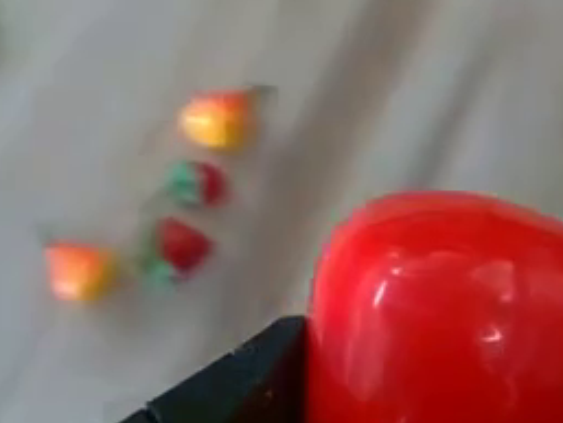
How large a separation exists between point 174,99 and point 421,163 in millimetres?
145

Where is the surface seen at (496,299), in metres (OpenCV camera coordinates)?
(0.026, 0.011, 0.083)

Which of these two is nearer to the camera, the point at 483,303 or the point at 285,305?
the point at 483,303

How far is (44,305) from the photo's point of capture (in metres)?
0.406

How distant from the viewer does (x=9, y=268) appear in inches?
16.15

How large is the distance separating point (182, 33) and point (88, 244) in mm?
130

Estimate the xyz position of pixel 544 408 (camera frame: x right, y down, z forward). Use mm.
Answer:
(32, 24, 81)

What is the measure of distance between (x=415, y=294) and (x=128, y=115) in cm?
35.7

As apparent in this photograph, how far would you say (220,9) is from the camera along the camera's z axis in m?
0.431

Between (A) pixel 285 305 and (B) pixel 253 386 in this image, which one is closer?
(B) pixel 253 386

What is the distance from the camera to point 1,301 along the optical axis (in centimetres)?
40.8

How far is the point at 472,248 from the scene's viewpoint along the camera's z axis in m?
0.087

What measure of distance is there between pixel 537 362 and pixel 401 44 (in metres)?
0.365

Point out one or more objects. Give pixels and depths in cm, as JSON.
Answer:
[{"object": "red fruit", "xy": [496, 386], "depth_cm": 8.1}]

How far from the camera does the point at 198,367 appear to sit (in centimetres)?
39.9

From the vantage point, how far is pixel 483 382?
0.082 meters

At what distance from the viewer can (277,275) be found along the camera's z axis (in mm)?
405
